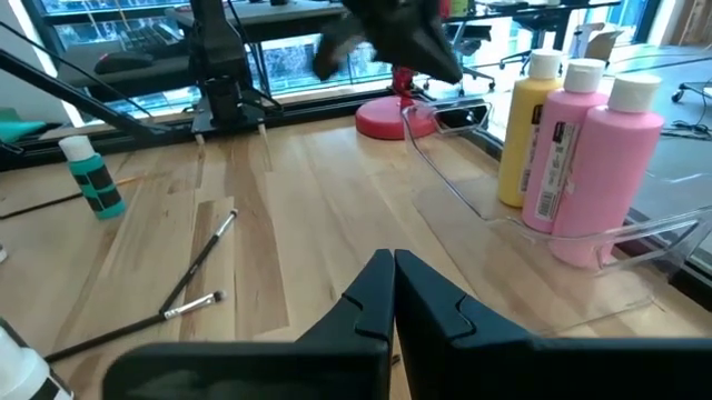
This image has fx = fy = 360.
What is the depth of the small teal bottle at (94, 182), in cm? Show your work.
Physical size: about 10.2 cm
Opposite edges: (72, 136), (112, 217)
Size in pixels = sqrt((112 - 72)^2 + (217 - 136)^2) = 90 px
Depth = focal length * physical size / size in pixels = 360 * 10.2 / 90 = 40.8 cm
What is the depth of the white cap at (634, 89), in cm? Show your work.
Physical size: about 2.7 cm
Opposite edges: (634, 75), (634, 112)
Size in pixels = 112 - 75 = 37 px
Depth = focal length * physical size / size in pixels = 360 * 2.7 / 37 = 26.3 cm
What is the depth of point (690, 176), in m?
1.977
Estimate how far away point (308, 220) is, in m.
0.417
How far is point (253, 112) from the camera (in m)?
0.660
